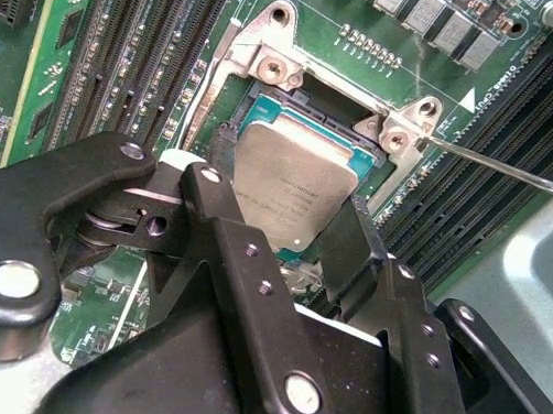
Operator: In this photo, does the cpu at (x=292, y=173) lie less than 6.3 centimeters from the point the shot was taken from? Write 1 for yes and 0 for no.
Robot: 0
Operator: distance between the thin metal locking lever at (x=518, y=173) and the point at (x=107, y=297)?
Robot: About 16.0 centimeters.
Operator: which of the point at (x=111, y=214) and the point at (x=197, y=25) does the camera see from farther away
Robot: The point at (x=197, y=25).
